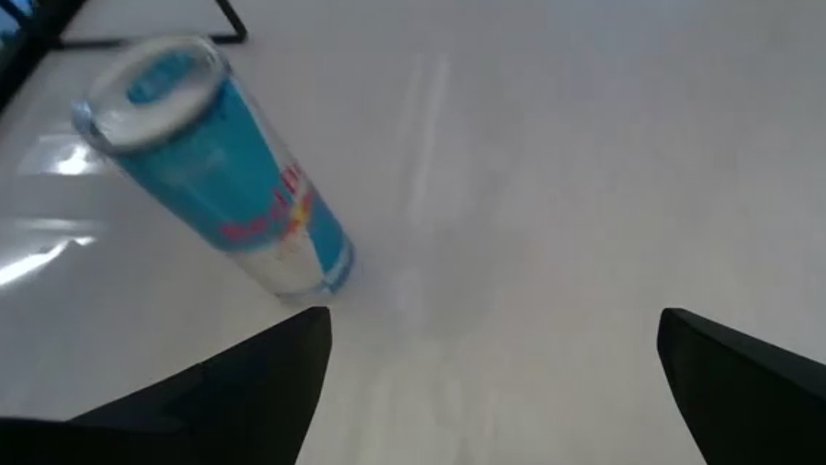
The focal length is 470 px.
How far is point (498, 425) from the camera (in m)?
0.212
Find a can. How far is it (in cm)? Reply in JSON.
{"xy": [164, 114], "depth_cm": 14.7}
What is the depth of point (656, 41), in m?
0.302
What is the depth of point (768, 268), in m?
0.224
